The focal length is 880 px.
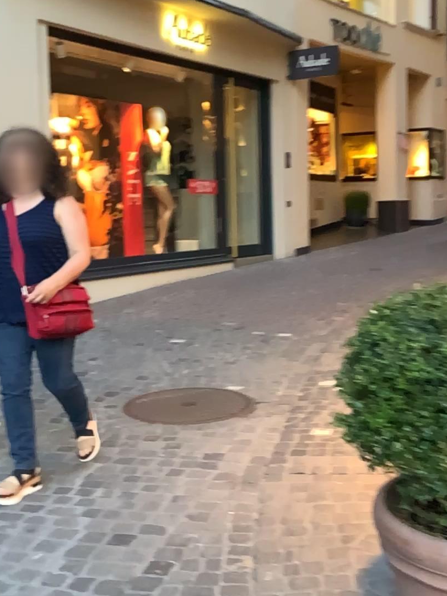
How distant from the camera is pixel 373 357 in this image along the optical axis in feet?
6.43

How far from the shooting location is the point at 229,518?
329 cm

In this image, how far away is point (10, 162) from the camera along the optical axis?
3.51 m

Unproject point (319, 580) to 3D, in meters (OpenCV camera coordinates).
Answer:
(0.30, 0.87, 2.77)

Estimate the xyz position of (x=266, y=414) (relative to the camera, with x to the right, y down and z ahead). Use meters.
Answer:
(0.23, 0.61, 4.64)

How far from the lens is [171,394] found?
504cm

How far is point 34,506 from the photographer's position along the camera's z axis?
11.3 feet

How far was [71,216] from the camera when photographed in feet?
11.5

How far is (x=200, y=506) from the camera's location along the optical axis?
3.42 m

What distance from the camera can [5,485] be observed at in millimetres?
3603

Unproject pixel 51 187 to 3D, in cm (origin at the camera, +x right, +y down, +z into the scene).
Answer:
(-69, -44, 355)

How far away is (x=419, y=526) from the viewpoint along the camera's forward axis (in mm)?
1926
